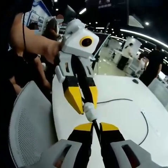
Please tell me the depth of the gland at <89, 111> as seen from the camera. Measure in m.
0.12 m
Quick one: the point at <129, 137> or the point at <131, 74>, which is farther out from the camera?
the point at <131, 74>
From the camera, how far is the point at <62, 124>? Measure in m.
0.27 m
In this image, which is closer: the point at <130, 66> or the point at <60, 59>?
the point at <60, 59>
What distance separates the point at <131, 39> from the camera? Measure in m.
3.97 m
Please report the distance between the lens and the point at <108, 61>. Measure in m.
3.72 m
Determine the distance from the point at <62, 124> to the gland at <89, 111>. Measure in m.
0.23 m
